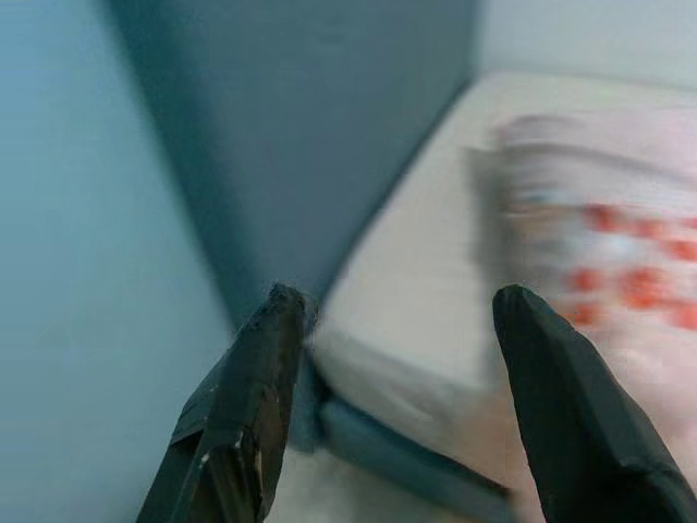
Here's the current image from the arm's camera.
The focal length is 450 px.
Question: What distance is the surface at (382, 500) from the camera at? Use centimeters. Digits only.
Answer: 83.1

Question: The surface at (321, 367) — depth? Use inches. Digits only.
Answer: 26.5

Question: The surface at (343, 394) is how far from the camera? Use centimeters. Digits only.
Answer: 69.2

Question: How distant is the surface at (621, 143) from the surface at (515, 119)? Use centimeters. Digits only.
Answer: 20.3

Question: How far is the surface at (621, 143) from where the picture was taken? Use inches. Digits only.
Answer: 21.4

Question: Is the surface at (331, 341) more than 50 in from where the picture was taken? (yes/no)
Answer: no

